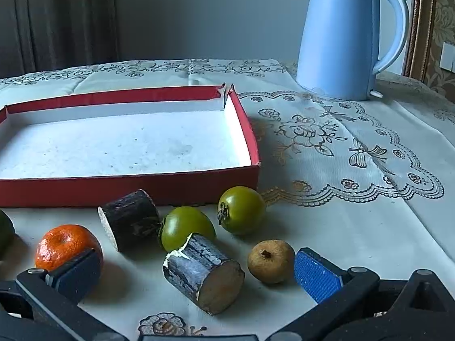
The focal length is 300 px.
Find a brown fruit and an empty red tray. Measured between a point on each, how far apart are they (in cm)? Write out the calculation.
Brown fruit: pixel (270, 260), depth ≈ 17.0 cm
Empty red tray: pixel (95, 191), depth ≈ 22.3 cm
Gap across the image ≈ 12.7 cm
Depth gap = 22.3 - 17.0 = 5.3 cm
Straight-line distance = √(gap across the image² + depth gap²) = √(12.7² + 5.3²) = 13.8 cm
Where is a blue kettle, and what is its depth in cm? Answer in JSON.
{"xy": [349, 36], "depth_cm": 42.1}
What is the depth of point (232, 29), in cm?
111.8
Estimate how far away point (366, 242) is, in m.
0.21
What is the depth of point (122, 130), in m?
0.35
